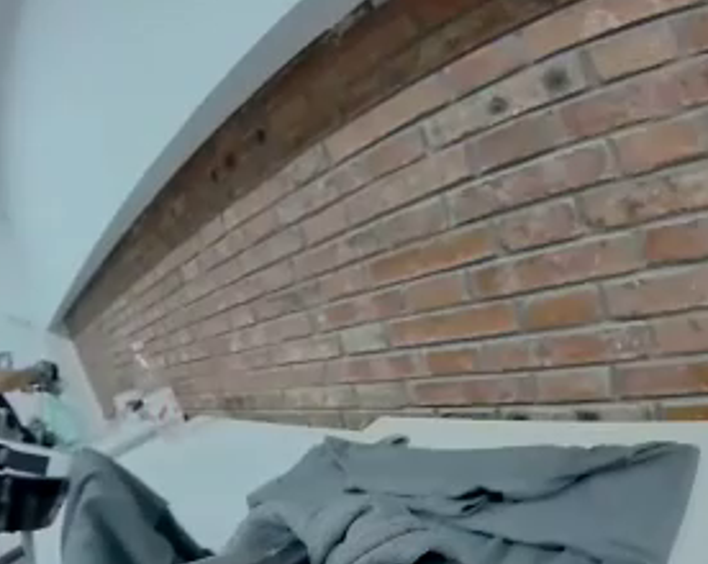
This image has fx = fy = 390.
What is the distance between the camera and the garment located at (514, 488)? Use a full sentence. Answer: The camera's distance to the garment located at (514, 488) comes out to 0.343 metres.
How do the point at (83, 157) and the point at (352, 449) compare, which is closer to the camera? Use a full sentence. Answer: Weighing the point at (83, 157) against the point at (352, 449) for camera distance, the nearer is the point at (352, 449).
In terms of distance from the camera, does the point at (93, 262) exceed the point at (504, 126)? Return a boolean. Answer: true
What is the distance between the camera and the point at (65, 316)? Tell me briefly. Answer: The point at (65, 316) is at a depth of 2.307 metres.
